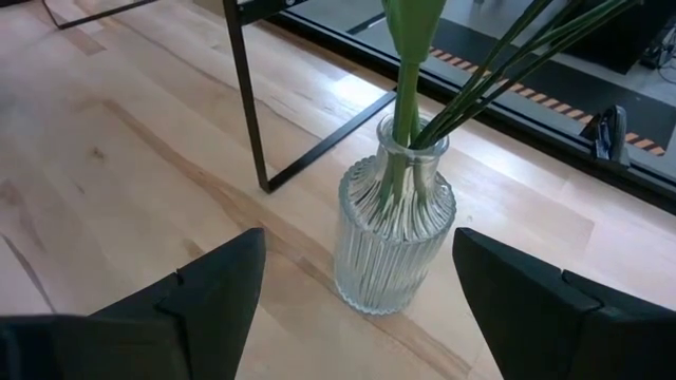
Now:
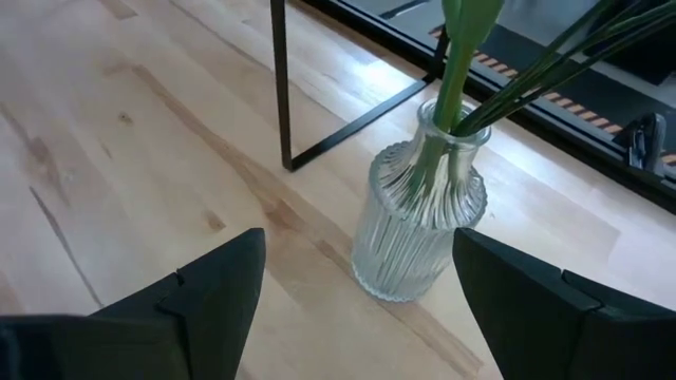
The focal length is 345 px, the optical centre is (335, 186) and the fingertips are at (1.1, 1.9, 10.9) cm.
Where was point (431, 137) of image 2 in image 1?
[392, 153]
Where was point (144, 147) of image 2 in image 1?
[117, 181]
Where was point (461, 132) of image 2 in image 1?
[420, 145]
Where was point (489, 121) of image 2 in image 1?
[445, 132]
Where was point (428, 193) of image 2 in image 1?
[396, 206]
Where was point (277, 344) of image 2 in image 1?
[264, 369]
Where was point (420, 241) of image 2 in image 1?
[394, 253]
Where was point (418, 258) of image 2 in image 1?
[395, 269]
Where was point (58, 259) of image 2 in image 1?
[33, 302]
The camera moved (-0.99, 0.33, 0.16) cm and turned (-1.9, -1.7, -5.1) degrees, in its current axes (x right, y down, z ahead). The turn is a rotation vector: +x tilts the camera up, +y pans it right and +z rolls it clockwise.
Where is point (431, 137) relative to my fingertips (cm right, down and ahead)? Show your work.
Same point in image 1: (392, 153)
Lens distortion: small
With the camera's turn undone = (392, 153) rotated by (1.9, 1.7, 5.1) degrees = (406, 147)
Parallax in x = 406 - 431 = -25 px
Pixels from centre = 406 - 335 = 71 px
Depth = (focal length × move right - pixels from centre × move ahead) / parallax = (345 × (-0.99) - 71 × 0.16) / (-25) = (-341.55 - 11.36) / (-25) = -352.91 / (-25) = 14.1 cm
Right of the camera = (x - centre x) × depth / focal length = (431 - 335) × 14.1 / 345 = 3.9 cm
Down from the camera = (y - centre y) × depth / focal length = (137 - 186) × 14.1 / 345 = -2.0 cm
From the fingertips = (right, down, depth) - fingertips = (3.9, -2.0, 14.1) - (1.1, 1.9, 10.9) = (2.8, -3.9, 3.2) cm
Would the fingertips close on that exact spot? no
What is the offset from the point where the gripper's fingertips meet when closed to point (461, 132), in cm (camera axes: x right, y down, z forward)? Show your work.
Same point in image 1: (420, 145)
Lens distortion: small
With the camera's turn undone = (420, 145) rotated by (1.9, 1.7, 5.1) degrees = (435, 141)
Parallax in x = 435 - 461 = -26 px
Pixels from centre = 435 - 335 = 100 px
Depth = (focal length × move right - pixels from centre × move ahead) / parallax = (345 × (-0.99) - 100 × 0.16) / (-26) = (-341.55 - 16) / (-26) = -357.55 / (-26) = 13.8 cm
Right of the camera = (x - centre x) × depth / focal length = (461 - 335) × 13.8 / 345 = 5.0 cm
Down from the camera = (y - centre y) × depth / focal length = (132 - 186) × 13.8 / 345 = -2.2 cm
From the fingertips = (right, down, depth) - fingertips = (5.0, -2.2, 13.8) - (1.1, 1.9, 10.9) = (3.9, -4.1, 2.9) cm
Would the fingertips close on that exact spot? no
